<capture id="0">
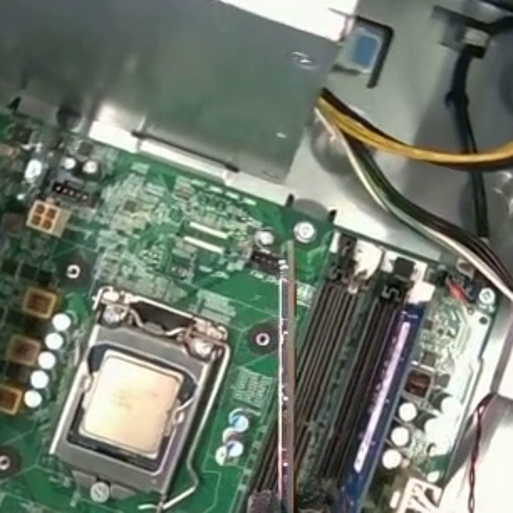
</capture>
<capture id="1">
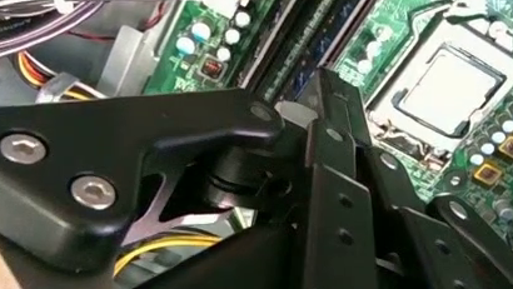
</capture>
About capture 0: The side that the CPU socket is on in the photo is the left.
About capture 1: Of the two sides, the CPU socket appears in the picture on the right.
